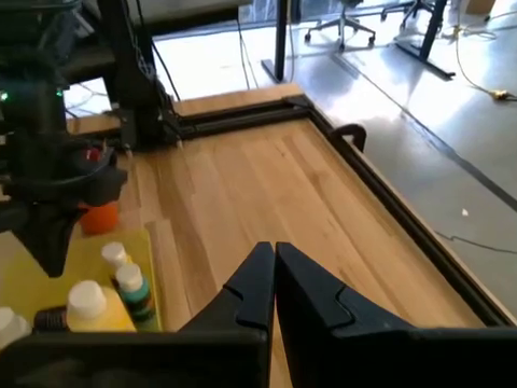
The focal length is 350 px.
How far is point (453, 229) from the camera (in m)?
1.67
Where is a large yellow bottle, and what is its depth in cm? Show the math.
Location: (95, 313)
Opposite edges: (68, 306), (123, 306)
Span in pixels = 123 - 68 = 55 px
Real span ~ 5.1 cm
Depth = focal length * real span / span in pixels = 350 * 5.1 / 55 = 32.5 cm
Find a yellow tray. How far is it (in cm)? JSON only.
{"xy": [33, 292], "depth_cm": 48.8}
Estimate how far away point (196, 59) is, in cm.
320.0
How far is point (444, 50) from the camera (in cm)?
323.5
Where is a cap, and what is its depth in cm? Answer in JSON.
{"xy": [7, 324], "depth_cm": 35.4}
